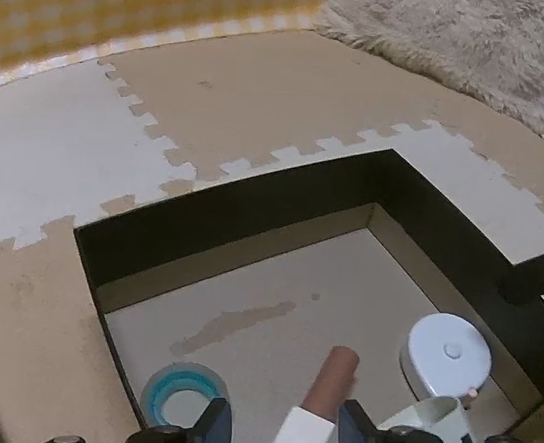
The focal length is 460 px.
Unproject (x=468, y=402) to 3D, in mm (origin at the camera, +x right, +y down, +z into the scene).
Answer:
(107, 95, 219)

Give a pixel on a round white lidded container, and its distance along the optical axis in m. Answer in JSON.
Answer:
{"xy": [448, 356], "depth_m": 0.230}

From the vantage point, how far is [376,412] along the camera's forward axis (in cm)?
21.9

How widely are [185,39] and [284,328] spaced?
45.7 cm

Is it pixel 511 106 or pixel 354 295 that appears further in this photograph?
pixel 511 106

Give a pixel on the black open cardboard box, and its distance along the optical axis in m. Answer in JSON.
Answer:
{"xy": [446, 217], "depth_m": 0.255}

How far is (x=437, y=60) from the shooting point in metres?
0.545

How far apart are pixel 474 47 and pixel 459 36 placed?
2.2 cm

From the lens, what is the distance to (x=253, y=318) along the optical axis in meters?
0.257

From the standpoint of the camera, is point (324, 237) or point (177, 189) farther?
point (177, 189)

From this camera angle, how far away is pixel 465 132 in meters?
0.474

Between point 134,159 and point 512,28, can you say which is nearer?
point 134,159

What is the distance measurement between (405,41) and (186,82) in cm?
28.7

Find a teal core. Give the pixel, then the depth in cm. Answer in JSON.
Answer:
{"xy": [183, 391], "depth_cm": 21.3}

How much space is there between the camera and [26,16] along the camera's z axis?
0.431m

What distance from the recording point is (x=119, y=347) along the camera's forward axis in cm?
23.3

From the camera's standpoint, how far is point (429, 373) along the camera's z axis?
22.2 cm

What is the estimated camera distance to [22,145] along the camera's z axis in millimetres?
377

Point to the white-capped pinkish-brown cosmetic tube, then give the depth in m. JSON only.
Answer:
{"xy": [309, 429], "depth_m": 0.179}

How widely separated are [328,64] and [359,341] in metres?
0.407

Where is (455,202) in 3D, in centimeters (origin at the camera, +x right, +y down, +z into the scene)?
(15.6, -2.0, 37.2)
